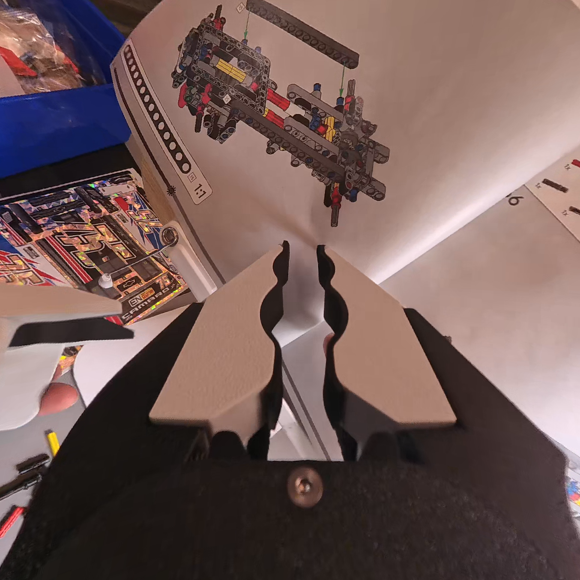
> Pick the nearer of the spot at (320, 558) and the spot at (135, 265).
spot at (320, 558)
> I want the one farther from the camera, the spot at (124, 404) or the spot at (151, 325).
spot at (151, 325)
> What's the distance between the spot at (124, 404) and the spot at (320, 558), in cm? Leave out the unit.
4.9
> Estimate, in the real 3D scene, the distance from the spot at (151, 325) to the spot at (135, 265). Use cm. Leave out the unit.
6.9
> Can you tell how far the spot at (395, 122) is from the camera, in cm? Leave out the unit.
13.6
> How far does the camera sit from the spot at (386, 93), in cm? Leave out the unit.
13.3
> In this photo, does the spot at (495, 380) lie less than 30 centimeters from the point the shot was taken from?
yes
